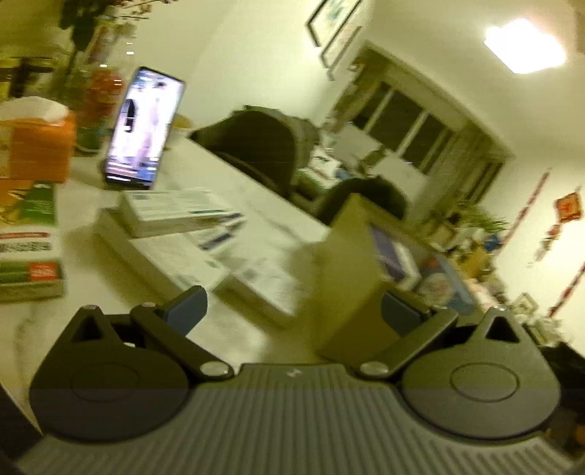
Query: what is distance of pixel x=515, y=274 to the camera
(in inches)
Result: 84 inches
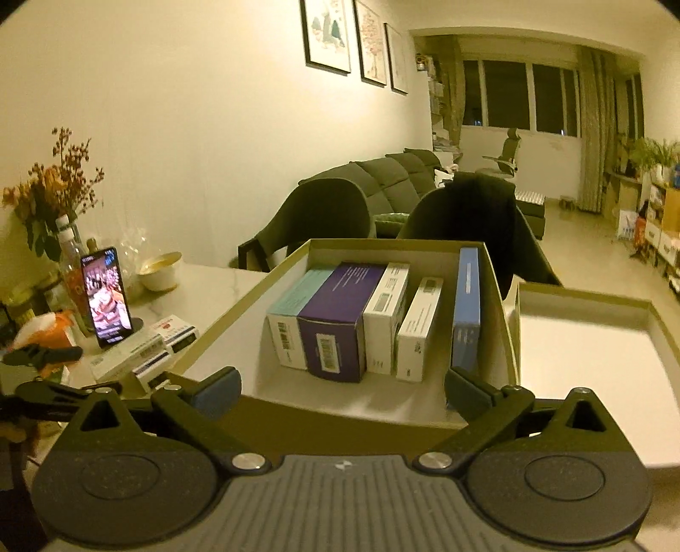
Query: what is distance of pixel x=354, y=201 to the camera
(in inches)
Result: 45 inches
